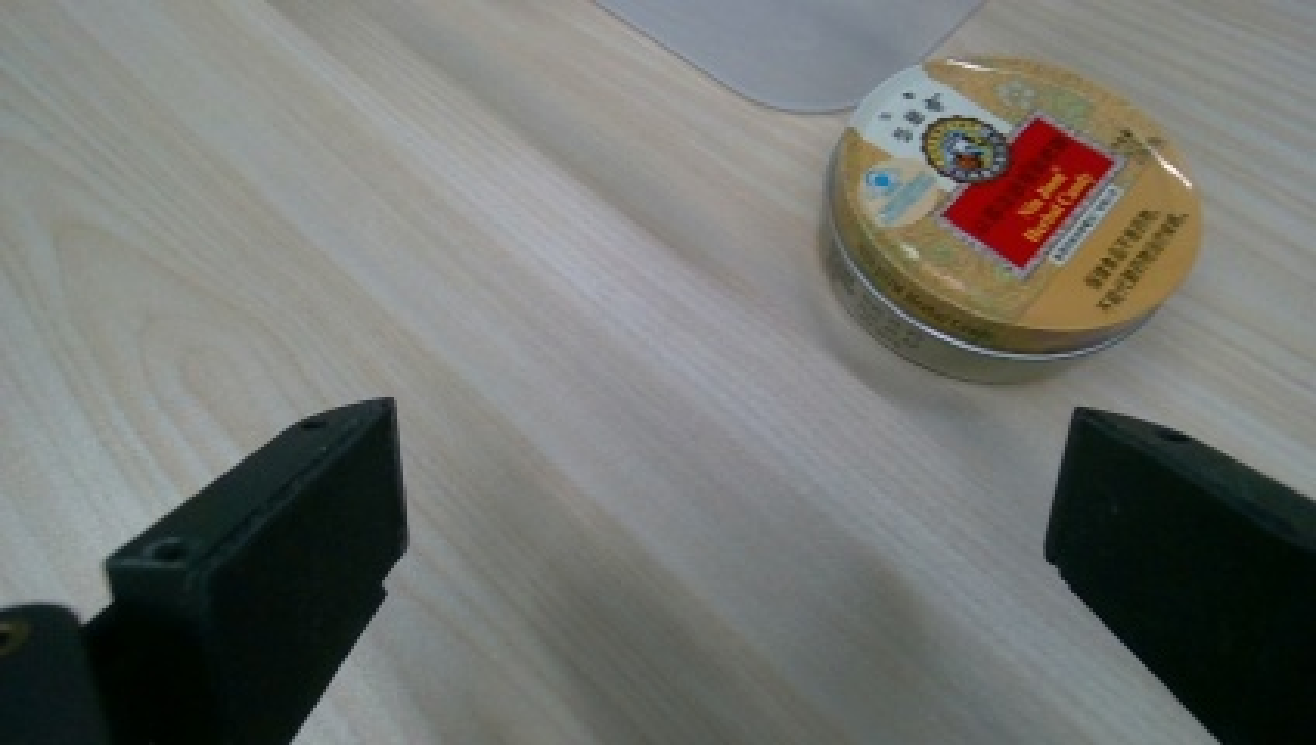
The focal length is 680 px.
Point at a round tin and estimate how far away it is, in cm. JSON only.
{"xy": [1016, 209], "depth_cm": 13.0}
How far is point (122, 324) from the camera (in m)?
0.146
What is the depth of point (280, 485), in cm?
6.4
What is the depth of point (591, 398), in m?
0.139
